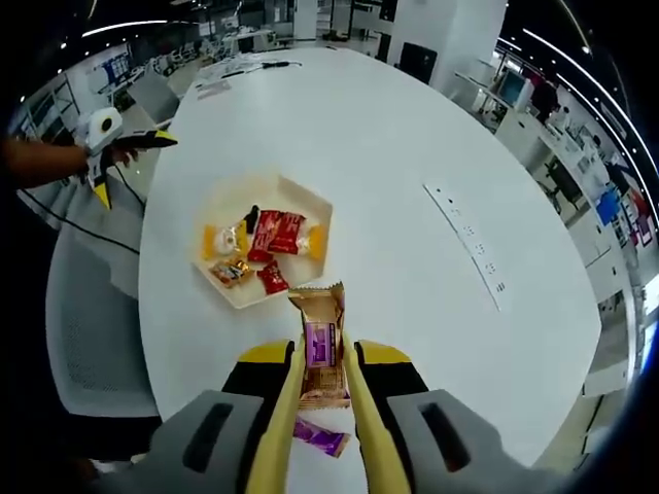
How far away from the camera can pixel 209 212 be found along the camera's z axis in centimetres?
34.4

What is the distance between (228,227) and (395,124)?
20.52 inches

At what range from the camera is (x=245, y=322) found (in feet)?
0.861

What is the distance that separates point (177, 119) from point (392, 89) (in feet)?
2.765

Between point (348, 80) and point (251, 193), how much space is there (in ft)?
2.398

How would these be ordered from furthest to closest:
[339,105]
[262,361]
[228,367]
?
[339,105], [228,367], [262,361]

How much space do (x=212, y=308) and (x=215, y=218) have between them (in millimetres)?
141

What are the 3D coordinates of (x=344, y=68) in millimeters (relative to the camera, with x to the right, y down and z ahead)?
(90, -905, 817)

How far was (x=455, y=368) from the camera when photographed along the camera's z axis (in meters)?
0.239

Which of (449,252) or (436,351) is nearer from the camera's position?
(436,351)

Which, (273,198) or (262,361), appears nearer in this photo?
(262,361)

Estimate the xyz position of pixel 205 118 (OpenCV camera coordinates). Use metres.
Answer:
(-0.381, -0.407, 0.519)

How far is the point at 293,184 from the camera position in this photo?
33.9 centimetres

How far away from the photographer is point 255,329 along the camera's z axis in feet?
0.850

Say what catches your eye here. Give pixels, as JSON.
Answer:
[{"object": "grey mesh chair", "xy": [88, 319]}]

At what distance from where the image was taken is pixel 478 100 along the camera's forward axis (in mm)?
1998

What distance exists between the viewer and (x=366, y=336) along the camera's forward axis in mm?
264

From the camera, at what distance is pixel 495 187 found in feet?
1.439
